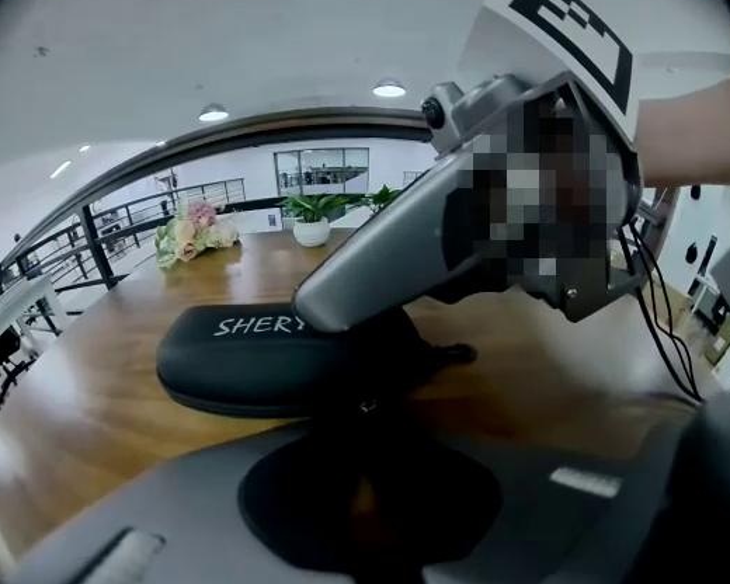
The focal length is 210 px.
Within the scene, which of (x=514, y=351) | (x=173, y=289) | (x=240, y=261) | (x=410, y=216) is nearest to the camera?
(x=410, y=216)

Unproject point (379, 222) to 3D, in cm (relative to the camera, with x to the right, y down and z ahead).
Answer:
(0.5, -2.2, 6.7)

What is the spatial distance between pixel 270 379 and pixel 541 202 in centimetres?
12.7

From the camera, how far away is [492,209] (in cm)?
6.2

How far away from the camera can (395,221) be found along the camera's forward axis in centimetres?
6.5

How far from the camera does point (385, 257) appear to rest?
0.070 metres

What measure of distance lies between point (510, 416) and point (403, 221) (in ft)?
0.441

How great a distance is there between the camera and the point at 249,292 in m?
0.230

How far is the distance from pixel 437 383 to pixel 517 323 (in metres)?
0.123

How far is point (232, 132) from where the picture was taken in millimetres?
418

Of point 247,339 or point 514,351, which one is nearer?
point 247,339

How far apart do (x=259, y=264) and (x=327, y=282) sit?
26.7cm

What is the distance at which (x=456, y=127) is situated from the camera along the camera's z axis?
87 millimetres

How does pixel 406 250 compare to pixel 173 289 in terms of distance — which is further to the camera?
pixel 173 289

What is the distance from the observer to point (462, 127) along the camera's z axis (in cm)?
8.3

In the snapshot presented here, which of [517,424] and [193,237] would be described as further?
[193,237]

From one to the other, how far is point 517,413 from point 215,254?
0.471m

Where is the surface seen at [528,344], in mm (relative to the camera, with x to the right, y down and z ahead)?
(149, 45, 161)

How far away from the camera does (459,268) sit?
0.069 m

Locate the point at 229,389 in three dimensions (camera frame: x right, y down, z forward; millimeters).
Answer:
(-63, 45, 82)

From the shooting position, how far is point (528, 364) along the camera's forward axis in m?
0.141

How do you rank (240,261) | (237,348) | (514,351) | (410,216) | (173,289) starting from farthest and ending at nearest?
(240,261) → (173,289) → (514,351) → (237,348) → (410,216)
